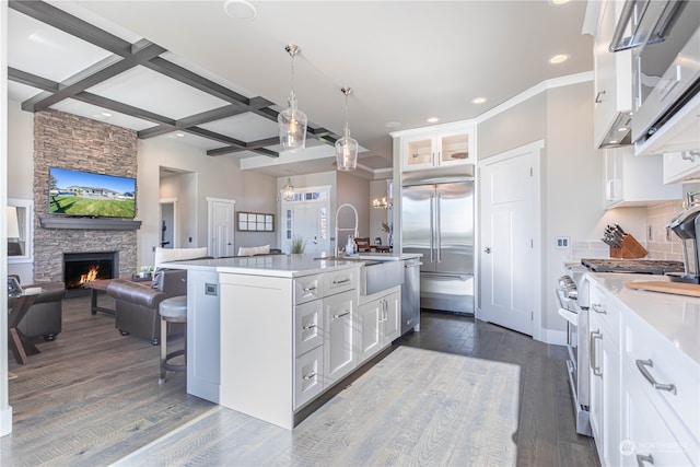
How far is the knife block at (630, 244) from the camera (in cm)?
287.7
